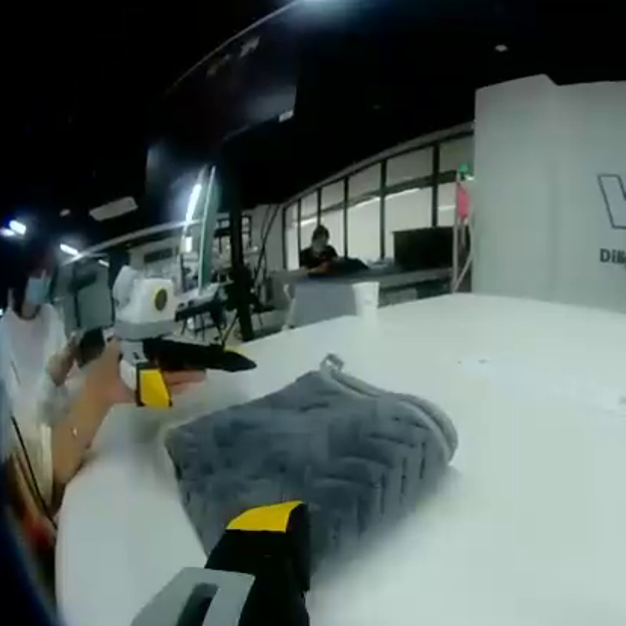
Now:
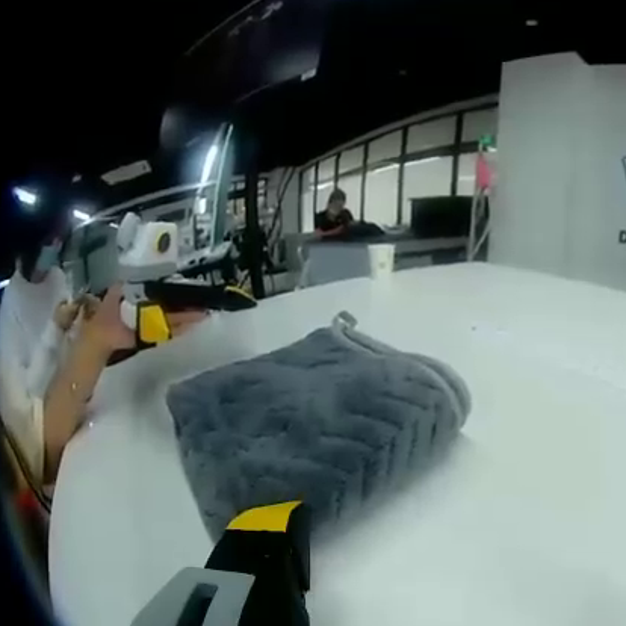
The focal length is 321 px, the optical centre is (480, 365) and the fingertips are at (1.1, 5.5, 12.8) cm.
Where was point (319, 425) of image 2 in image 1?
[314, 467]
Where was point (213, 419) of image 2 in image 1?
[212, 462]
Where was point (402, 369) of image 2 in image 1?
[390, 410]
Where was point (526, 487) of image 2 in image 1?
[516, 515]
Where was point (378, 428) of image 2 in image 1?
[370, 468]
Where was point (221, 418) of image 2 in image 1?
[220, 461]
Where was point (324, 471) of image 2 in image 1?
[320, 510]
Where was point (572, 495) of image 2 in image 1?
[561, 519]
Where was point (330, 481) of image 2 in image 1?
[326, 519]
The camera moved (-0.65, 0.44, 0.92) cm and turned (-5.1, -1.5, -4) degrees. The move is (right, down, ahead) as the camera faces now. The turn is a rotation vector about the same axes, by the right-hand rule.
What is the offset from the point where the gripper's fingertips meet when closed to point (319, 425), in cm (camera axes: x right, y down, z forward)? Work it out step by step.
Same point in image 1: (314, 467)
Lens distortion: too large to triangulate
Depth ≈ 14.9 cm
Right of the camera ≈ -8.3 cm
Down from the camera ≈ 3.1 cm
Offset = (right, down, depth) − fingertips = (-8.3, 3.1, 14.9) − (1.1, 5.5, 12.8) = (-9.4, -2.4, 2.1) cm
Between the fingers? no
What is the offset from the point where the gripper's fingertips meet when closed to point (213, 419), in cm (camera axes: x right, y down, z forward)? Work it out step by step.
Same point in image 1: (212, 462)
Lens distortion: too large to triangulate
Depth ≈ 14.8 cm
Right of the camera ≈ -16.9 cm
Down from the camera ≈ 3.4 cm
Offset = (right, down, depth) − fingertips = (-16.9, 3.4, 14.8) − (1.1, 5.5, 12.8) = (-18.0, -2.1, 2.0) cm
Between the fingers? no
